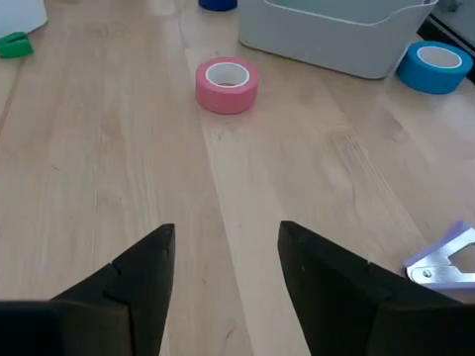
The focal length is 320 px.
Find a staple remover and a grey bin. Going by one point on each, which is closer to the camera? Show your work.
Staple remover: at (436, 270), depth ≈ 19.9 cm
Grey bin: at (342, 29), depth ≈ 31.4 cm
Comparison: 19.9 < 31.4
Answer: staple remover
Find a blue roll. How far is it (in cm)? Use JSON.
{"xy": [434, 67], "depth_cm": 31.8}
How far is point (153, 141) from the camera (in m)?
0.290
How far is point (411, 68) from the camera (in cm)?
33.2
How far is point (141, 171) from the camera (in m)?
0.268
